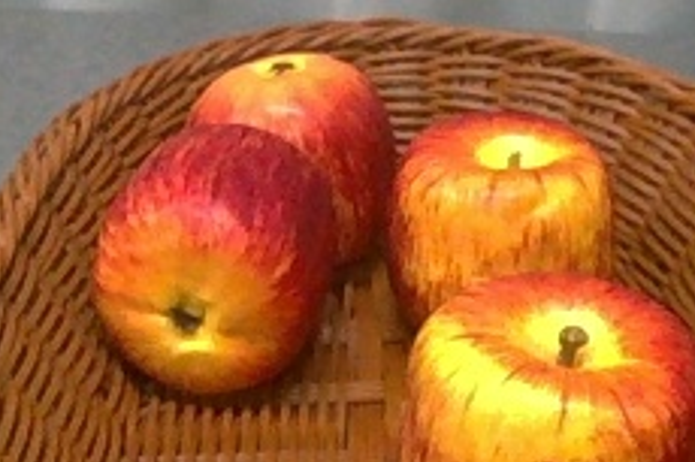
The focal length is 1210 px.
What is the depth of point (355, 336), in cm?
37.7
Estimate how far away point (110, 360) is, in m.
0.339
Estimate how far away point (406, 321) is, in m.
0.382
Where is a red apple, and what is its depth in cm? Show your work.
Position in the image: (497, 188)
Edge pixels: (387, 234), (605, 172)
Apparent size = sqrt((605 - 387)^2 + (234 - 172)^2) = 227 px
Physical size: about 6.4 cm
Depth = focal length * physical size / apparent size = 1210 * 6.4 / 227 = 34.1 cm
